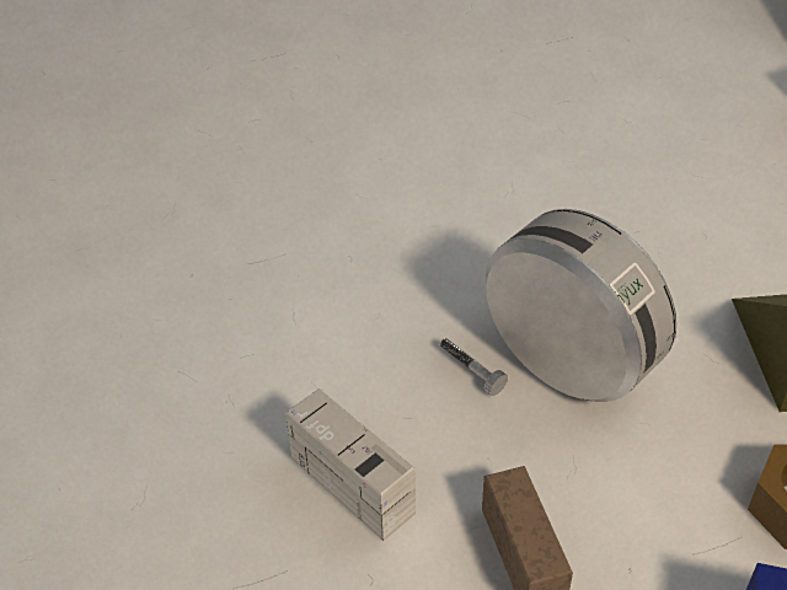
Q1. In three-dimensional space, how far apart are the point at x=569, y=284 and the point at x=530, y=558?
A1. About 0.113 metres

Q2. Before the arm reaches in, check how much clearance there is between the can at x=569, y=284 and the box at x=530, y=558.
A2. About 0.055 metres

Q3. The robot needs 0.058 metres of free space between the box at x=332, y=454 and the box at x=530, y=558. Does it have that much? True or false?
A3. False

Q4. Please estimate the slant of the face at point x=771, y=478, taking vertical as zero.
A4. About 90 deg

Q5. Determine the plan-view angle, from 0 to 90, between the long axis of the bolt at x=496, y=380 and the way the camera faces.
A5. About 41 deg

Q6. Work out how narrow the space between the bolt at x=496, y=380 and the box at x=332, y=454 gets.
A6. About 0.068 metres

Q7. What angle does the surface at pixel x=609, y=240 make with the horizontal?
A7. About 10 deg

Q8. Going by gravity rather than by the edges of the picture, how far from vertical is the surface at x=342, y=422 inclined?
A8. About 90 deg

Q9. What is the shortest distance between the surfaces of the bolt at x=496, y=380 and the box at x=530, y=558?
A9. About 0.056 metres

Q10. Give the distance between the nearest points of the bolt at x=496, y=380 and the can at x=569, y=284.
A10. About 0.011 metres

